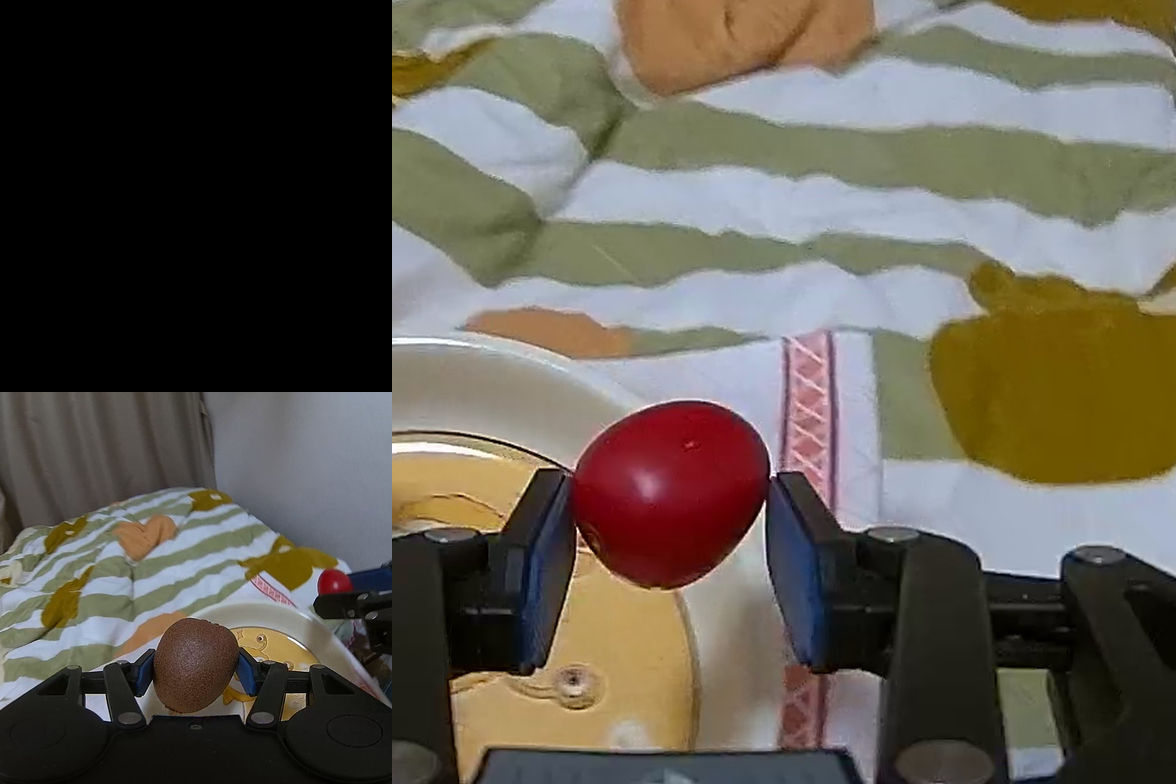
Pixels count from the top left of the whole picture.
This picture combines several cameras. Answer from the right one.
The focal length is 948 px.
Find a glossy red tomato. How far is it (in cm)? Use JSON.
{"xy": [674, 492], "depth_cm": 13.5}
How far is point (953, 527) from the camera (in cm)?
39.4
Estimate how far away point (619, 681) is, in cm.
22.8
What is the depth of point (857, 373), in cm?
30.7
